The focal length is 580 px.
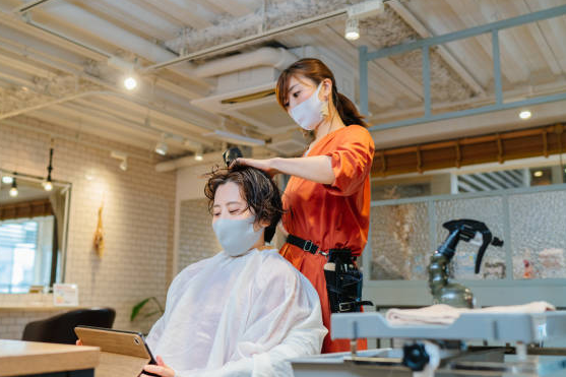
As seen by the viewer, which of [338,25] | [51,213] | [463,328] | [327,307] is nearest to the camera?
[463,328]

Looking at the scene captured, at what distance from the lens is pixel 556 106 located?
6.10m

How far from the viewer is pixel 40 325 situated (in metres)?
4.88

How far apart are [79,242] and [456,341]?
23.5 ft

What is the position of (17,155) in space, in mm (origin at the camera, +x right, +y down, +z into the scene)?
(-3167, -388, 6880)

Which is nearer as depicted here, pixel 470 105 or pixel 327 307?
pixel 327 307

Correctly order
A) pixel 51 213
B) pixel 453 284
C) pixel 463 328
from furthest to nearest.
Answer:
pixel 51 213 → pixel 453 284 → pixel 463 328

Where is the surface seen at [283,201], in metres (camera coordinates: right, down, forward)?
(0.00, 0.04, 1.88)

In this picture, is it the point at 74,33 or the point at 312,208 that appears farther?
the point at 74,33

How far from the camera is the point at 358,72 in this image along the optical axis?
6.04m

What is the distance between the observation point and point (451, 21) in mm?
4925

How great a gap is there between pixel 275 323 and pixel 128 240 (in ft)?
22.9

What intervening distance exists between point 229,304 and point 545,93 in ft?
18.6

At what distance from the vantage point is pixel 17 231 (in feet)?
22.5

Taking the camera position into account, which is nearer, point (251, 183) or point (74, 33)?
point (251, 183)

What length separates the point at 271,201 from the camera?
175 cm

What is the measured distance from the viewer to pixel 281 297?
5.13 feet

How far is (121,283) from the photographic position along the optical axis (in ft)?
26.0

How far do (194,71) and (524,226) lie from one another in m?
3.13

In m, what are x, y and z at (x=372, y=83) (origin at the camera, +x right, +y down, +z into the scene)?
(0.95, -1.11, 6.13)

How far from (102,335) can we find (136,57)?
13.7 feet

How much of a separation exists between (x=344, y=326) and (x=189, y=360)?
78 centimetres

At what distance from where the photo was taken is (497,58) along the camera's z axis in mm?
4372
